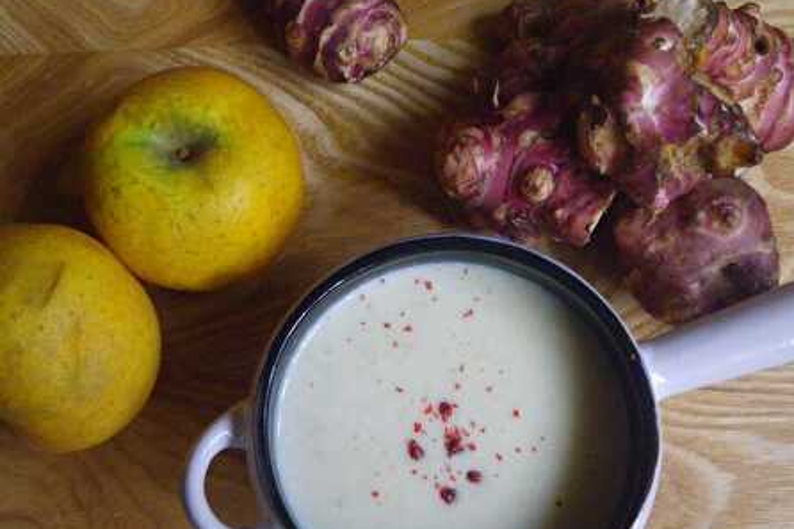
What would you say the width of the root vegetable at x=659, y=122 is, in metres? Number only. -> 0.045
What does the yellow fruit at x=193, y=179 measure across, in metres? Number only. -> 0.072
